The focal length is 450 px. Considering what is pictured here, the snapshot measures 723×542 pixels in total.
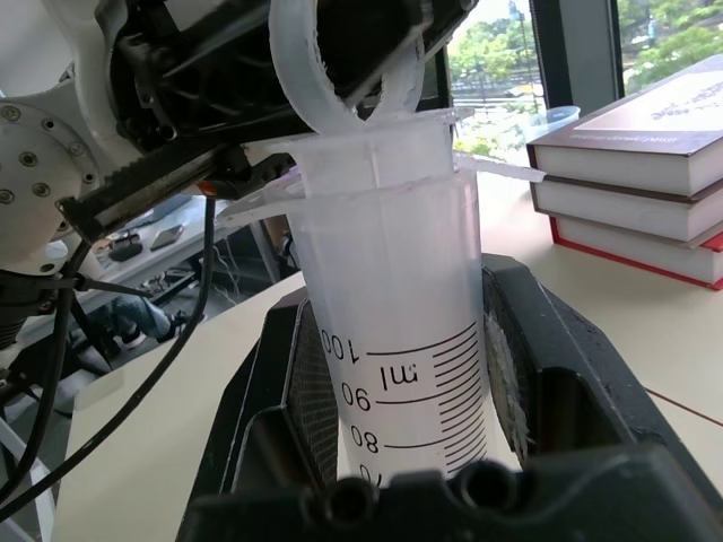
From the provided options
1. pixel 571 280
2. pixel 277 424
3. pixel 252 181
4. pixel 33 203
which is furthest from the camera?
pixel 571 280

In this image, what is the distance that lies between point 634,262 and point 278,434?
0.44 meters

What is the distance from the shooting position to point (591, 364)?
0.06 m

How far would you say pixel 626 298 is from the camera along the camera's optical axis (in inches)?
14.76

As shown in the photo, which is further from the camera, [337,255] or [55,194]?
[55,194]

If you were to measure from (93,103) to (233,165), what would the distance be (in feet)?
0.29

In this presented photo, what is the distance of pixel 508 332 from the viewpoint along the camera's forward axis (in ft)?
0.23

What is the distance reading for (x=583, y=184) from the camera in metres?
0.40

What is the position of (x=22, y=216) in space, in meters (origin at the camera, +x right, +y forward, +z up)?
(-0.129, 0.171, 0.021)

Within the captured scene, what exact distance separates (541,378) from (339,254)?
35 mm

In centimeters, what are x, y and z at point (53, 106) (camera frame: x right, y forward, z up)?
(-10.7, 15.7, 5.8)

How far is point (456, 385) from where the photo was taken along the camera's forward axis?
0.265 feet

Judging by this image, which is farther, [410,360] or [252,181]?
[252,181]

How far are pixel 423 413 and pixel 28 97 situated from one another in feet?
0.56

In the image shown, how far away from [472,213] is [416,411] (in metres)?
0.04

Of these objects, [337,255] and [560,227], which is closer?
[337,255]

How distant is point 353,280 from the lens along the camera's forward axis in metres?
0.07

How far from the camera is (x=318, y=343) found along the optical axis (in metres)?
0.09

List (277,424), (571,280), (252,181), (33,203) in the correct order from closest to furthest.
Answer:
(277,424) < (252,181) < (33,203) < (571,280)

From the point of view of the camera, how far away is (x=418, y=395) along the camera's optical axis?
79 mm

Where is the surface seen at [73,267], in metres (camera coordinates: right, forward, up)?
(-0.130, 0.204, 0.002)

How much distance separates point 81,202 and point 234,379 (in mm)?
46

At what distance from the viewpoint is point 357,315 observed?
0.07m
